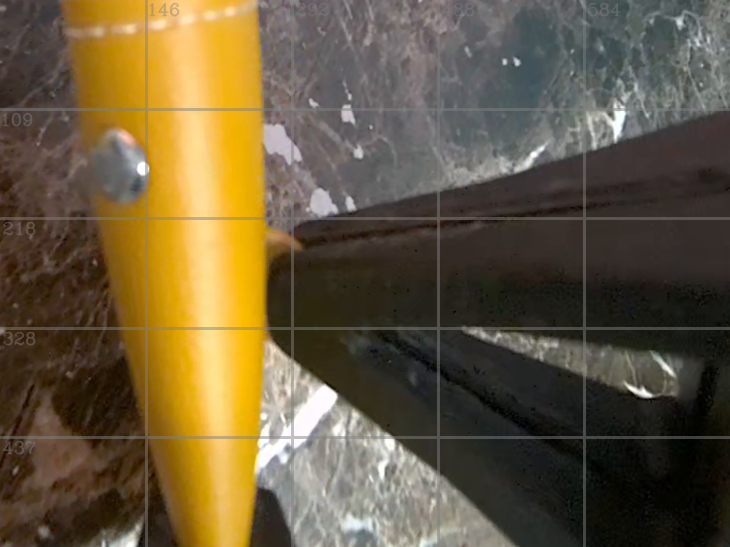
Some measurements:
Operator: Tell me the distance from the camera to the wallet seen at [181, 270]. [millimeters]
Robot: 70 mm, roughly.
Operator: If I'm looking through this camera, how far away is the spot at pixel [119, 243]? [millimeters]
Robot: Maybe 69 mm.
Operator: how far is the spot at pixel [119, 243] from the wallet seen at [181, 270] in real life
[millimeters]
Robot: The distance is about 7 mm.
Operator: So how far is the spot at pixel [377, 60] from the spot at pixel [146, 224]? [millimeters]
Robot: It comes to 165 mm.
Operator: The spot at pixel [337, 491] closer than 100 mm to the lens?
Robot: no
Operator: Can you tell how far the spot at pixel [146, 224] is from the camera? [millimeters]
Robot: The spot at pixel [146, 224] sits about 68 mm away.
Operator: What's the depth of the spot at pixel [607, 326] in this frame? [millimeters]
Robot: It's about 91 mm away.
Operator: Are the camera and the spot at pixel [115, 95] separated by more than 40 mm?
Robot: yes
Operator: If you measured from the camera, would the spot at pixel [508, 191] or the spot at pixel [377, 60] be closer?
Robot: The spot at pixel [508, 191] is closest.
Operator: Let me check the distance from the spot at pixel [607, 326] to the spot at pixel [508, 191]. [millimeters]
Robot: Roughly 24 mm in a straight line.
